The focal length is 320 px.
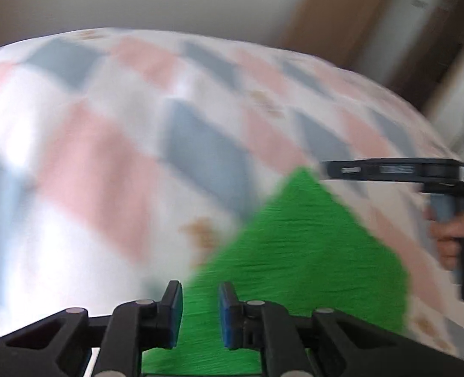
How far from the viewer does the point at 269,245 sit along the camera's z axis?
261 mm

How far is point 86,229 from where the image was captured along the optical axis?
0.751 ft

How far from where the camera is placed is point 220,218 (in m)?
0.31

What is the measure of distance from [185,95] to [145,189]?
0.20 meters

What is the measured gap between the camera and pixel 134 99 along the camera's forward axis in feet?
1.25

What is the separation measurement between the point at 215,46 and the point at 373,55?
122.74 inches

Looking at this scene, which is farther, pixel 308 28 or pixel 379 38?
pixel 379 38

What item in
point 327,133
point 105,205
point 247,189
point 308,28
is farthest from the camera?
point 308,28

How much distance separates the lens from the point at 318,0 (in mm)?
1647

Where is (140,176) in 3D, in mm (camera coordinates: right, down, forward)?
(-87, -12, 296)

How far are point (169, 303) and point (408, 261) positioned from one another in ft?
1.48

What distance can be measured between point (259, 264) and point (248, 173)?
155 mm

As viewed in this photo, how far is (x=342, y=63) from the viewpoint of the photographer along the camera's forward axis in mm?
2257

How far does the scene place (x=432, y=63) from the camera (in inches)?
119.52

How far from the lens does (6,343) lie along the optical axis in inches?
2.43

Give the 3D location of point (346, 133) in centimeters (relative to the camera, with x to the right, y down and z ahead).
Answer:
(22.6, -11.0, 60.0)

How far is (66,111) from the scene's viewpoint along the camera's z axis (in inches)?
12.18

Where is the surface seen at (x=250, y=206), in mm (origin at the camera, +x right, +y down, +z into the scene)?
(20, 19, 337)

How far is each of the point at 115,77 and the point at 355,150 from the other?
17.38 inches

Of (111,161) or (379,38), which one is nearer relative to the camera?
(111,161)

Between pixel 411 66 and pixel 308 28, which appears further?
pixel 411 66

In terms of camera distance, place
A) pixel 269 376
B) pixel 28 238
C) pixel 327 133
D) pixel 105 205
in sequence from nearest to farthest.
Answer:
pixel 269 376
pixel 28 238
pixel 105 205
pixel 327 133
